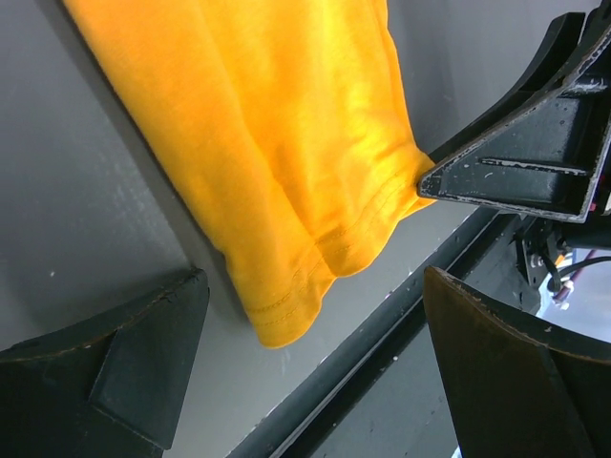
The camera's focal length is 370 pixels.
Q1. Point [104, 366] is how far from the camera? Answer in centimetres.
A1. 7.8 centimetres

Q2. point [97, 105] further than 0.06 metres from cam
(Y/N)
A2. Y

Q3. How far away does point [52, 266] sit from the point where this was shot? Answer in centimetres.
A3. 12.1 centimetres

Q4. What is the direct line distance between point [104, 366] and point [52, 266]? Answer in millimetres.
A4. 61 millimetres

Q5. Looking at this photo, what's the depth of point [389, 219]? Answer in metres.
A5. 0.192 metres

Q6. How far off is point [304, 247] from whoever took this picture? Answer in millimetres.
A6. 162 millimetres

